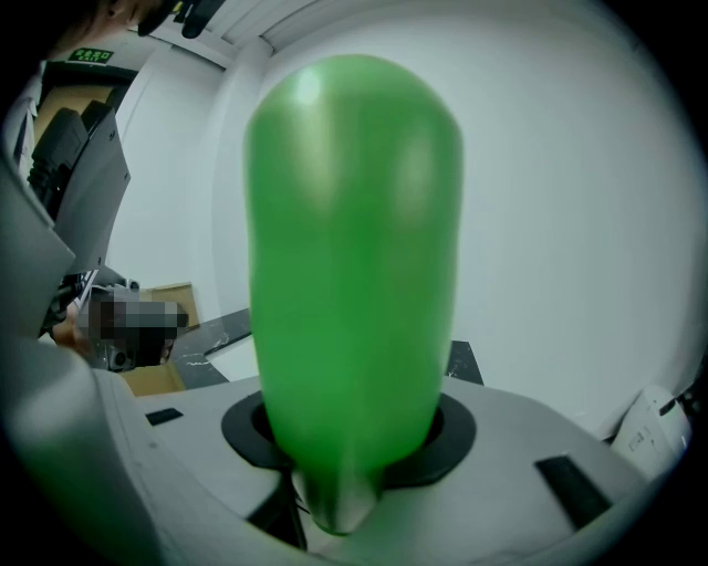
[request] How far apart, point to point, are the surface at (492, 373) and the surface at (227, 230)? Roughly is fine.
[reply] That's roughly 1242 mm.
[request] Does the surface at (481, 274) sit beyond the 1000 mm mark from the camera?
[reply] no
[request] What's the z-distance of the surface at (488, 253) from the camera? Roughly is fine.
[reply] It's 391 mm away.
